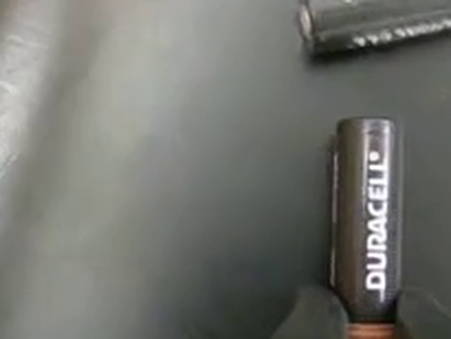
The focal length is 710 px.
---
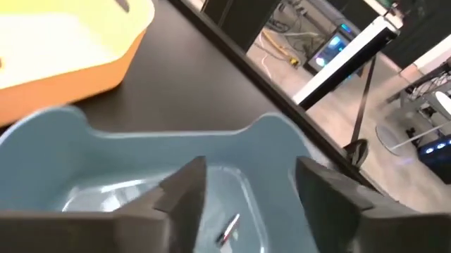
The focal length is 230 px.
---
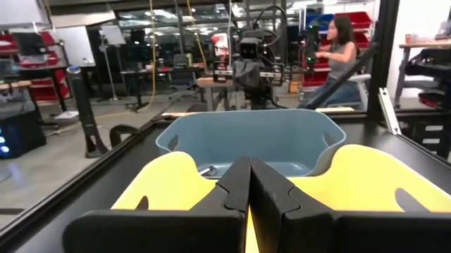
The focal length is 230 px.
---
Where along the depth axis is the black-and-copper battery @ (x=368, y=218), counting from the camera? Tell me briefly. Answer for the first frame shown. 10.1 cm from the camera.
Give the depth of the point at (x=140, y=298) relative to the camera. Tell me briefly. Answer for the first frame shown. The camera is 11.7 cm from the point at (x=140, y=298).
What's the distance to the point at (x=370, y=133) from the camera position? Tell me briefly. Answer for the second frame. Around 242.2 cm.
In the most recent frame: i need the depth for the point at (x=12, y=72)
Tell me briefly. 343.2 cm from the camera.
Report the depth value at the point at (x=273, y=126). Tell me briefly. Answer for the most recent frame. It's about 53.0 cm away.
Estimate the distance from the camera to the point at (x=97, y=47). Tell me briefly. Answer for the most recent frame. Roughly 422.7 cm.
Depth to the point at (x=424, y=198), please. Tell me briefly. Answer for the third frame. I'd estimate 19.0 cm.
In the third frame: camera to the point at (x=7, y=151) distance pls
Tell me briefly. That's 281.4 cm.
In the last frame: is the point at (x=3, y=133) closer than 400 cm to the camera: Yep
